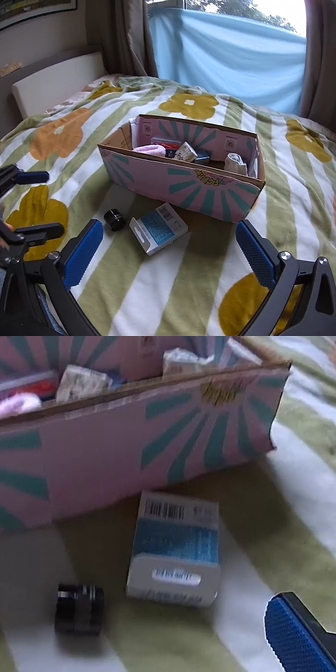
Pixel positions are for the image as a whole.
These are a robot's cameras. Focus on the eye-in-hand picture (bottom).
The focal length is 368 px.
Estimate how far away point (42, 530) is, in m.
0.29
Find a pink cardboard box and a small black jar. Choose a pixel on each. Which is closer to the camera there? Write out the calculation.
Pink cardboard box: at (95, 447), depth ≈ 25.8 cm
Small black jar: at (78, 609), depth ≈ 23.2 cm
Comparison: 23.2 < 25.8
Answer: small black jar
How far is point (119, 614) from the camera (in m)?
0.26
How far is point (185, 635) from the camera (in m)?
0.25
